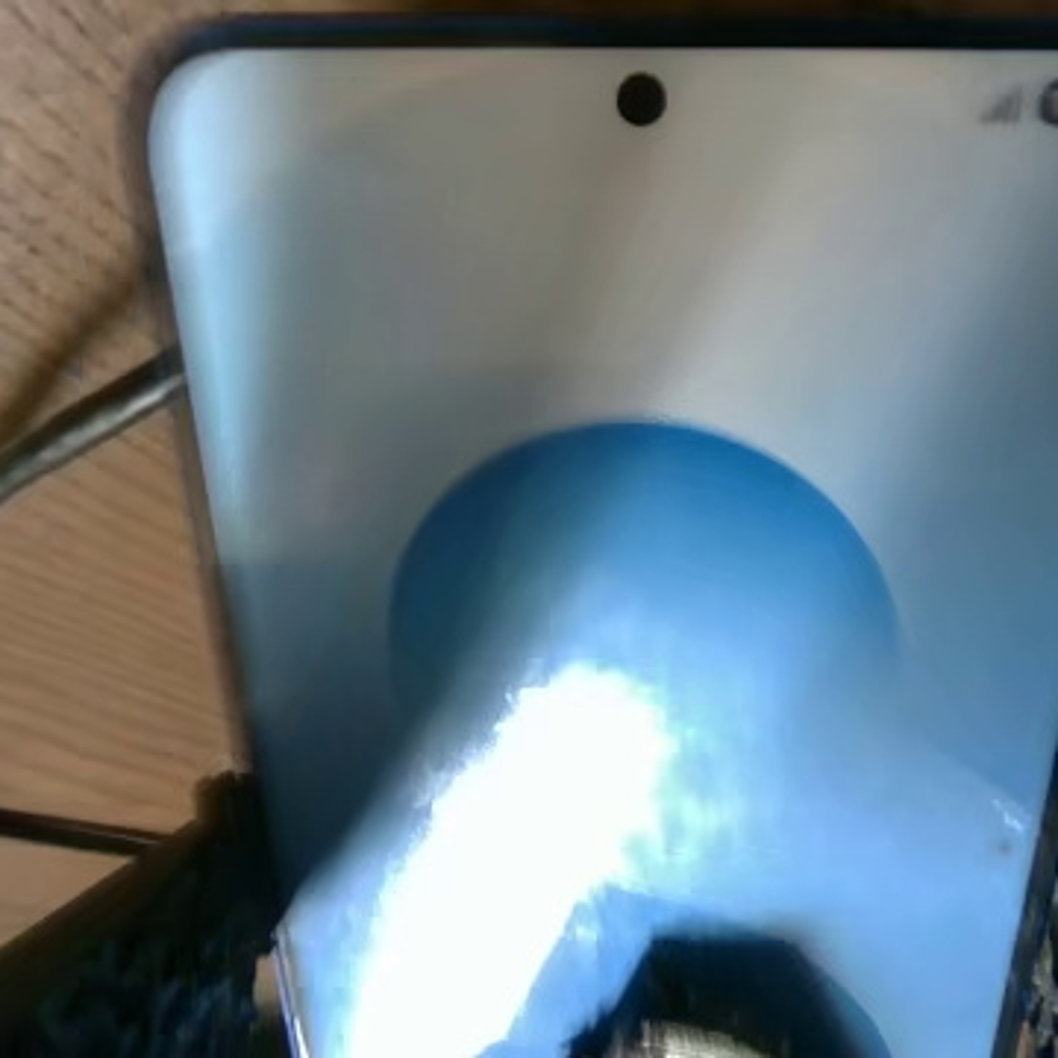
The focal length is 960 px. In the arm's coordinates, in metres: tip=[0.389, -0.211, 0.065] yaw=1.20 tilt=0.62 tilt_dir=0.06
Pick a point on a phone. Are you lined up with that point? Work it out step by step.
Phone: pixel (674, 304)
Where the gripper would land if lowered vertically: (641, 868)
Gap right in the image ~ 0.011 m
Gap up in the image ~ 0.050 m
Image right, in the arm's axes = (cos(yaw), sin(yaw)) = (cos(1.20), sin(1.20)) = (0.362, 0.932)
Image up, in the arm's axes = (-sin(yaw), cos(yaw)) = (-0.932, 0.362)
Move = gap right * image right + gap up * image up = 0.011 * (0.362, 0.932) + 0.050 * (-0.932, 0.362) = (-0.043, 0.028) m
Goal = tip + move = (0.389, -0.211) + (-0.043, 0.028) = (0.346, -0.183) m
Length of the move = sqrt((-0.043)**2 + 0.028**2) = 0.051 m
Lined up (within 0.02 m)? 0.051 >= 0.02, so no
